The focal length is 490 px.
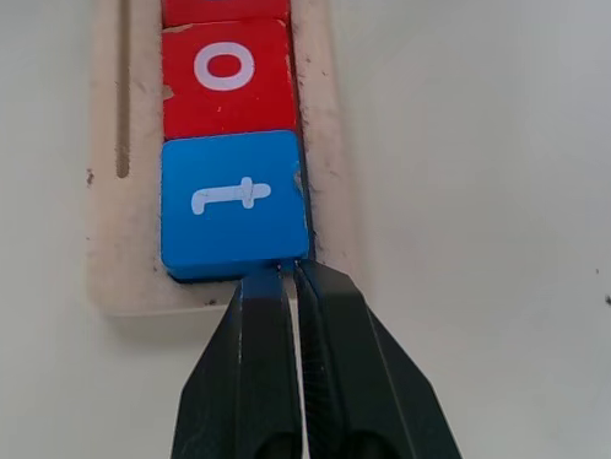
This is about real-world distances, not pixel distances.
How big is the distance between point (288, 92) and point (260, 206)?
1.18 inches

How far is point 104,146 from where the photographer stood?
11.4 centimetres

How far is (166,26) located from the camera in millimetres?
119

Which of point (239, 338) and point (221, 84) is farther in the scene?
point (221, 84)

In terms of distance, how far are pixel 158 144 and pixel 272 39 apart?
0.04 metres

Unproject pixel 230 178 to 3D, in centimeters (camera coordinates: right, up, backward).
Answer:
(-1.6, 1.1, -10.3)

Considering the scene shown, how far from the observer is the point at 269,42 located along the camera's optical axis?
118mm

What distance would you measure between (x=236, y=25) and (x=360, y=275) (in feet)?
0.23

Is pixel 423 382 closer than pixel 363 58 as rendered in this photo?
Yes

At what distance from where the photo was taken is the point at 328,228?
115 mm

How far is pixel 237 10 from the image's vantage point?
12.0 cm

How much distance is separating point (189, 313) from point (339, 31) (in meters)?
0.09

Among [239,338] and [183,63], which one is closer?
[239,338]

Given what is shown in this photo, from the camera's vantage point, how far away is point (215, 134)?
10.7 cm

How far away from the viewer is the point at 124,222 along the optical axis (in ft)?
0.35

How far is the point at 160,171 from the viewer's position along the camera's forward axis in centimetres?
11.1

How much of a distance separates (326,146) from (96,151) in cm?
5.6

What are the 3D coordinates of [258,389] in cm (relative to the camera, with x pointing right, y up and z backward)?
(-0.6, -2.0, -6.0)

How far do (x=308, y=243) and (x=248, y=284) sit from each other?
0.02 meters

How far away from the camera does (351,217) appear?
118 millimetres

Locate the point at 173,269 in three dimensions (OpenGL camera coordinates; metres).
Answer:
(-0.027, -0.008, -0.098)
